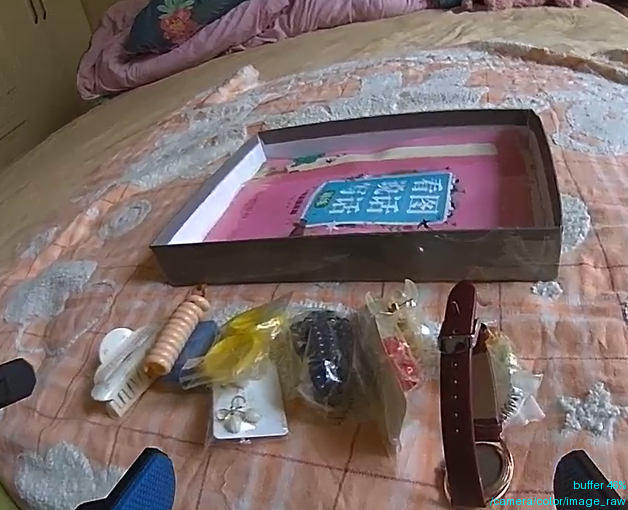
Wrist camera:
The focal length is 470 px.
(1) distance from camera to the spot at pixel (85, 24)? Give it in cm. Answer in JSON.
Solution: {"result_cm": 255.4}
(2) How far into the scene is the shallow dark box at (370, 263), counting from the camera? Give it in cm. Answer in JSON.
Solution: {"result_cm": 30.5}
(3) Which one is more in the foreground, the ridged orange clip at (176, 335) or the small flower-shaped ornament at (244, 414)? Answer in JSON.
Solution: {"result": "small flower-shaped ornament"}
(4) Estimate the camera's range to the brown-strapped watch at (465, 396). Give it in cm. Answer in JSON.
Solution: {"result_cm": 17.4}
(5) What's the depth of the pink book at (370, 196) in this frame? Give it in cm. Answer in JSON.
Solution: {"result_cm": 40.0}
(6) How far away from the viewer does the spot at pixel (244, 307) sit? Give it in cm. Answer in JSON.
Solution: {"result_cm": 33.0}
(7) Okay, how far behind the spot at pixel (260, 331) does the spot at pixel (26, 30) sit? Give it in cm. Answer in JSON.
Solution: {"result_cm": 185.1}
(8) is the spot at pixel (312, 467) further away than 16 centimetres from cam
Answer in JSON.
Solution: {"result": true}
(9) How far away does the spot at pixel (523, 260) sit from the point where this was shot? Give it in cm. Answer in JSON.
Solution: {"result_cm": 26.8}
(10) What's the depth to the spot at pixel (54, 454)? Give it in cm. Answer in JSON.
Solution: {"result_cm": 27.4}
